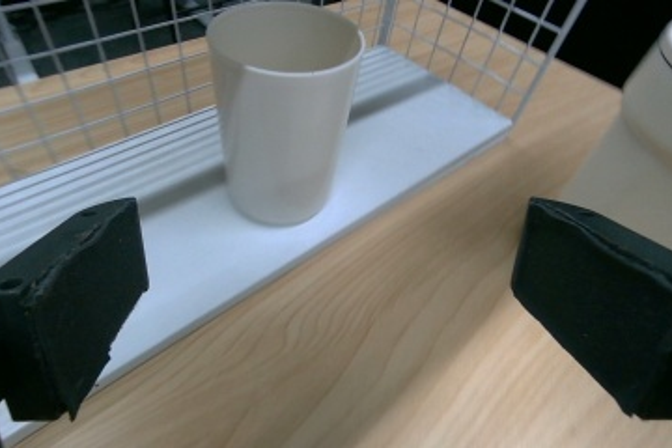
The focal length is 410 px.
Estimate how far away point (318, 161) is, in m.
0.207
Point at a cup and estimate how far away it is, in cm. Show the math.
Location: (282, 112)
Edge pixels: (219, 113), (348, 113)
Size in pixels = 348 − 219 = 129 px
Actual size ≈ 6.2 cm
Depth = focal length × actual size ÷ size in pixels = 410 × 6.2 ÷ 129 = 19.7 cm
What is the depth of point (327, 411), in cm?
19.6
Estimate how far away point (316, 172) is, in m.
0.213
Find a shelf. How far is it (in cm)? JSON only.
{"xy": [185, 252], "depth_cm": 22.9}
